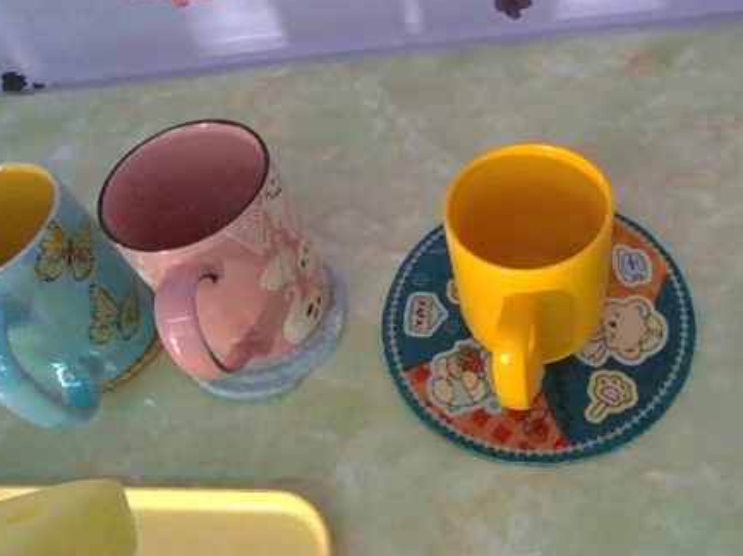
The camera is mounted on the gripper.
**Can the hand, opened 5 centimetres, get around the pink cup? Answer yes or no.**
No.

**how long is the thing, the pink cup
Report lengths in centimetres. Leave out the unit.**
13.9

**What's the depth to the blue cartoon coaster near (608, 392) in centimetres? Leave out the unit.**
35.9

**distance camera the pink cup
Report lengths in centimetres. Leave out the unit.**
37.0

